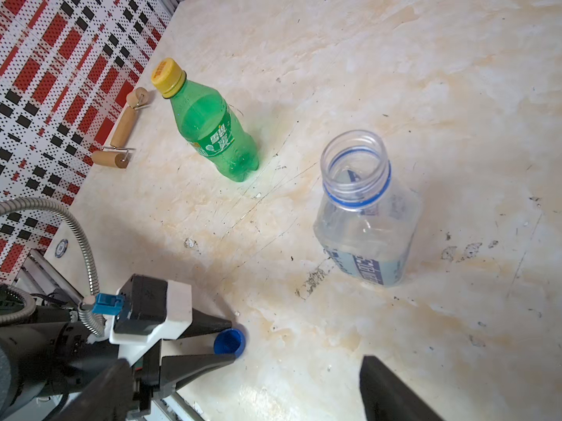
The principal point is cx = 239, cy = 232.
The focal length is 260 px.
Determine the 3D coordinates of the green bottle in the camera frame, defined as x right, y down, z forward, and express them in millimetres. [-40, -103, 284]
